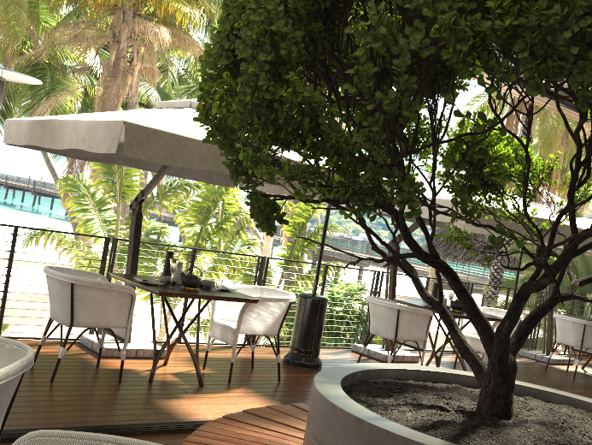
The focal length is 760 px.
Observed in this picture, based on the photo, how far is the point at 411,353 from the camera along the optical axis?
9.08 m

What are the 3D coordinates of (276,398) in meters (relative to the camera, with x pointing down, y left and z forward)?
(1.42, 0.16, 6.12)

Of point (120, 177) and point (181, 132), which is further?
point (120, 177)

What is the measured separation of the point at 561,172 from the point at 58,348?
46.2 meters

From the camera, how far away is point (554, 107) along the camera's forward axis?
7.40m

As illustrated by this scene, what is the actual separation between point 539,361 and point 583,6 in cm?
1003

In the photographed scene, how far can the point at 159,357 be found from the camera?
241 inches

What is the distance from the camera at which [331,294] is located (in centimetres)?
1515

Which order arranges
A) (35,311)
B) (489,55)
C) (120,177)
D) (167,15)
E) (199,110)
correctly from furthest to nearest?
(167,15)
(35,311)
(120,177)
(199,110)
(489,55)

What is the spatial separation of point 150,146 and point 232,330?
2173mm

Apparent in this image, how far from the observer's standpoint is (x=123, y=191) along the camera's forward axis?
44.1 feet

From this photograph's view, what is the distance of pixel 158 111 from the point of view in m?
5.82

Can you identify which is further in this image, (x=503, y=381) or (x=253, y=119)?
(x=503, y=381)

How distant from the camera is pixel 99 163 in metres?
13.5

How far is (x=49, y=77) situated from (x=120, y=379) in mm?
23110

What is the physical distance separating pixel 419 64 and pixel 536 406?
1.59 m

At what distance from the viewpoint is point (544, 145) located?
49.6 ft

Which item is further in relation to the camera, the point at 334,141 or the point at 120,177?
the point at 120,177

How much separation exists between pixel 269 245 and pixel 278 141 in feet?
98.3

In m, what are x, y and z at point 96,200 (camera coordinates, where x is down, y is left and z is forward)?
(-0.38, 3.51, 13.60)

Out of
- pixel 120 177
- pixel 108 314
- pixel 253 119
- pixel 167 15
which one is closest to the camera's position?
pixel 253 119

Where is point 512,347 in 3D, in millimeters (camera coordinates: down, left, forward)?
(489, -844, 2911)

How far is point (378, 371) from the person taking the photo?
3.41 meters
